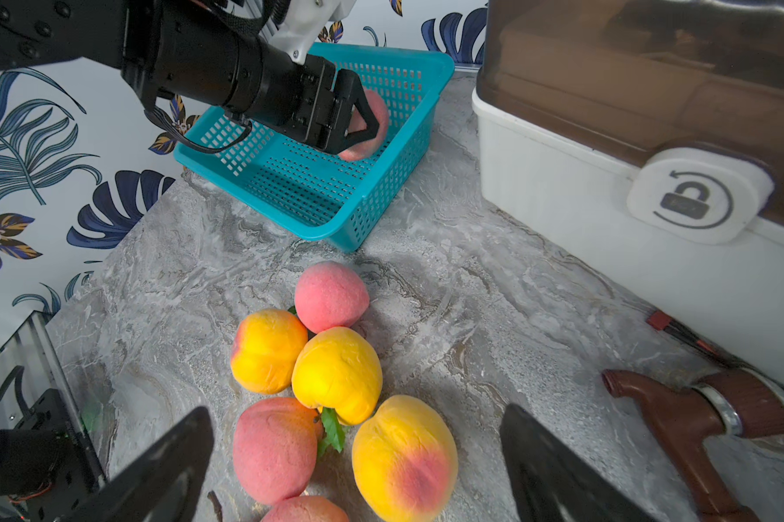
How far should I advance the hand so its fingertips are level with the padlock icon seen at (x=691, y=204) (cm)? 9.1 centimeters
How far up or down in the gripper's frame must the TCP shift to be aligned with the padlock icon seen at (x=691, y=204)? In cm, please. 4.0 centimeters up
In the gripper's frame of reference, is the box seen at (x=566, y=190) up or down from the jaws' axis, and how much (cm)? 2.7 centimeters up
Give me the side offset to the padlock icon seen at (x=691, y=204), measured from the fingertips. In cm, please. 17.8 centimeters to the right
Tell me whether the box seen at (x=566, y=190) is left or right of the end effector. right
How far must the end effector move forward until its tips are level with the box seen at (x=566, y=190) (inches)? 6.7 inches
